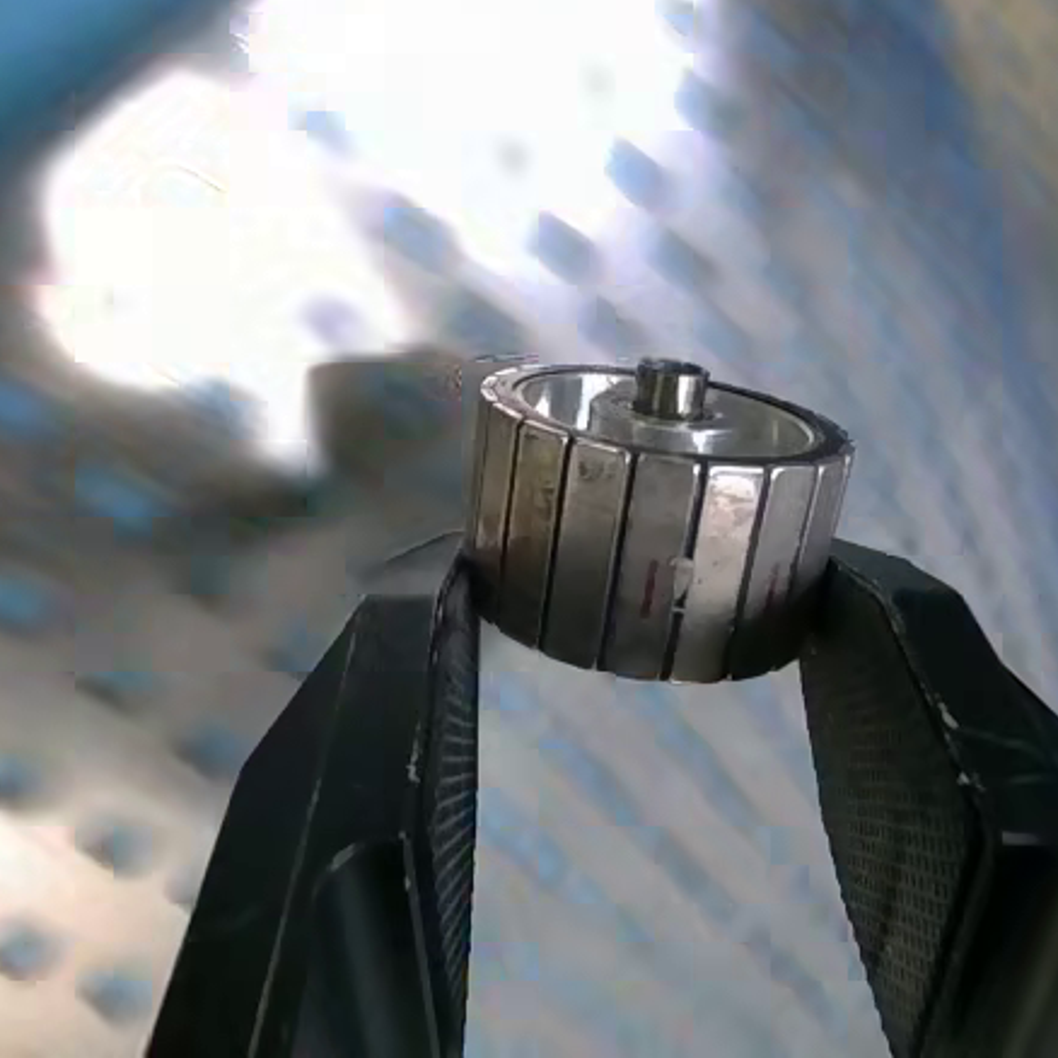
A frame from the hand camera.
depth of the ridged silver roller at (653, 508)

0.078 m.

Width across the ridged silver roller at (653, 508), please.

0.033 m.

